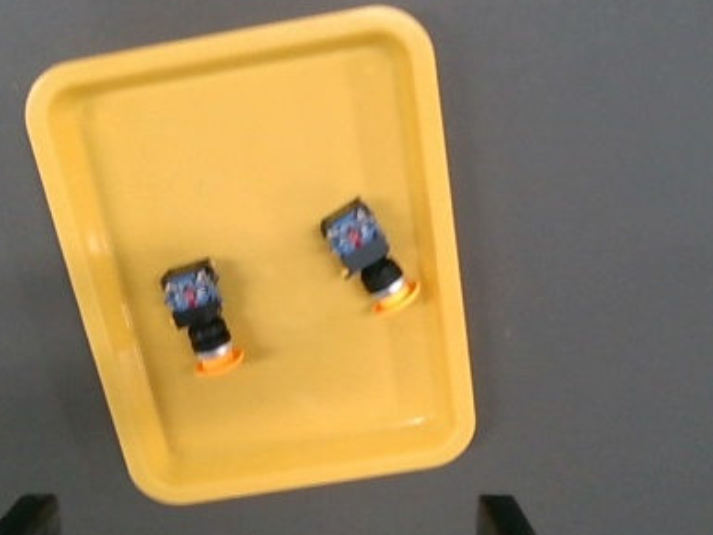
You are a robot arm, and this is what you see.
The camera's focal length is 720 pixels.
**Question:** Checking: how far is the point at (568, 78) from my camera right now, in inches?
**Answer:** 19.4 inches

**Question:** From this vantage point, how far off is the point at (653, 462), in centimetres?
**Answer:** 59.1 centimetres

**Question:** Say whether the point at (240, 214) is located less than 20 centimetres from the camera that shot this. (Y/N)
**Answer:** N

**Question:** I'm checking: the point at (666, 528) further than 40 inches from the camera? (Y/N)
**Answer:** N

